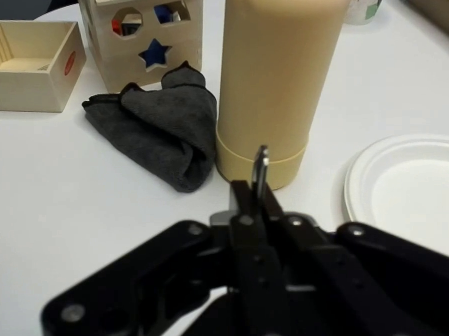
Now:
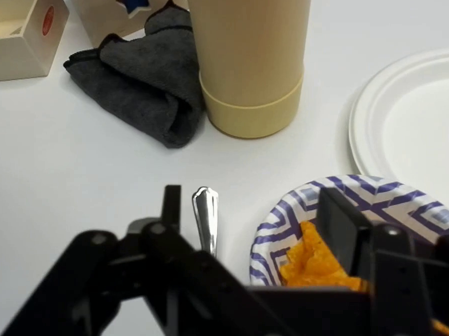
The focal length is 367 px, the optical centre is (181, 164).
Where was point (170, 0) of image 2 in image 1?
[185, 62]
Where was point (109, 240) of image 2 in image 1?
on the gripper
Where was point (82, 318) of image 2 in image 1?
on the gripper
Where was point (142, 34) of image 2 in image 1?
[158, 87]
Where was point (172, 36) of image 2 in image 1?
[189, 92]
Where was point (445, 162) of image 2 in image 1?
[426, 230]
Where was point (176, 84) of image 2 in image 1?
[192, 134]
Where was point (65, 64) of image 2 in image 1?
[83, 104]
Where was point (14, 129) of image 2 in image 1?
[24, 157]
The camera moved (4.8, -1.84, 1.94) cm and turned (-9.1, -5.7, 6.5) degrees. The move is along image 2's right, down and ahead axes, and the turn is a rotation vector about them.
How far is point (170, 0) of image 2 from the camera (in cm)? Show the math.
In image 1: (185, 62)
Lens distortion: small
With the camera's turn undone = (185, 62) rotated by (9.1, 5.7, -6.5) degrees = (207, -7)
Disparity in x = 207 - 170 = 37 px
Pixels from centre = 207 - 181 = 26 px
Depth = (focal length · move right - pixels from centre · move ahead) / disparity = (367 · 4.8 - 26 · 1.94) / 37 = (1761.6 - 50.44) / 37 = 1711.16 / 37 = 46.2 cm
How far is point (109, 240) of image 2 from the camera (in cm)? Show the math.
In image 1: it moves with the camera, so can't triangulate
Depth ≈ 11.4 cm
